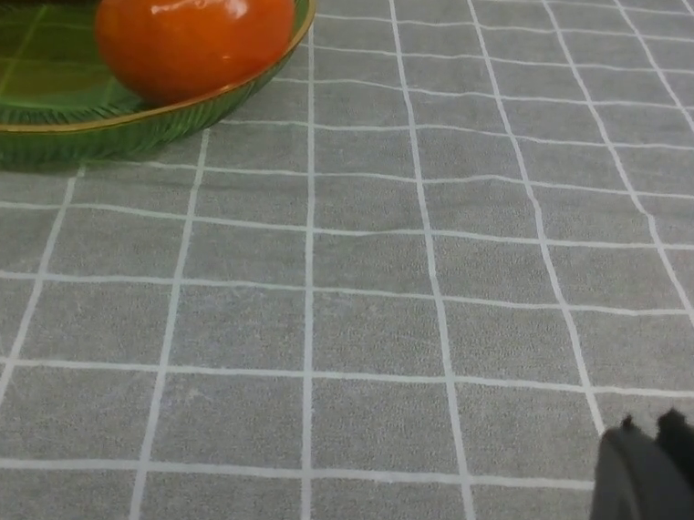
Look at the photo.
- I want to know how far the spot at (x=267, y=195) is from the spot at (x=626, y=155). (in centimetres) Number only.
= 17.2
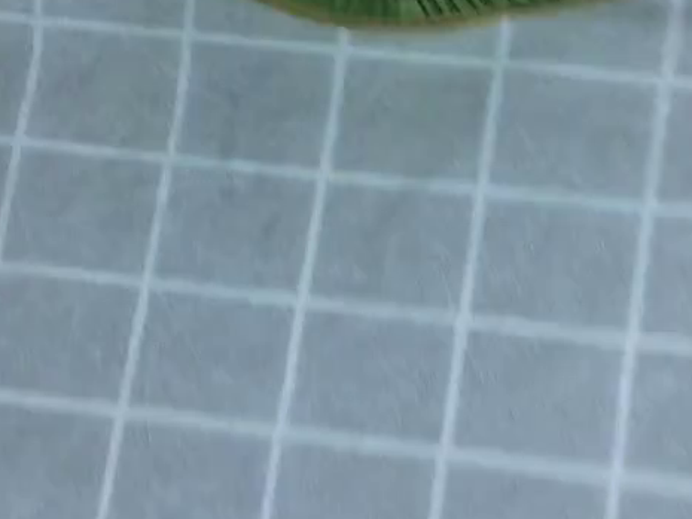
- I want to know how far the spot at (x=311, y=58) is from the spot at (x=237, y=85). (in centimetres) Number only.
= 2.4
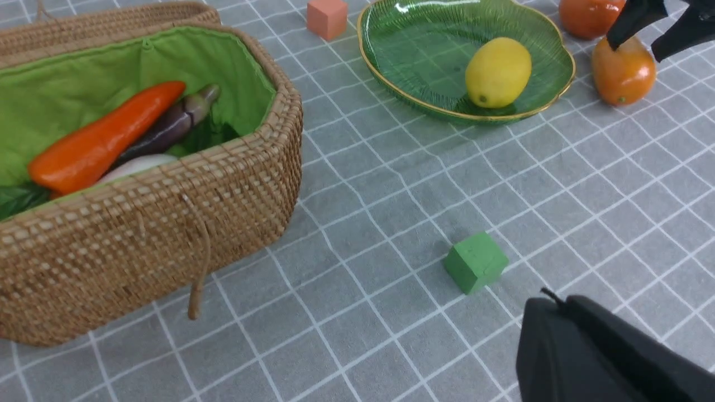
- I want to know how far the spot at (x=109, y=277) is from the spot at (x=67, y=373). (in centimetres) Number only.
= 7.7
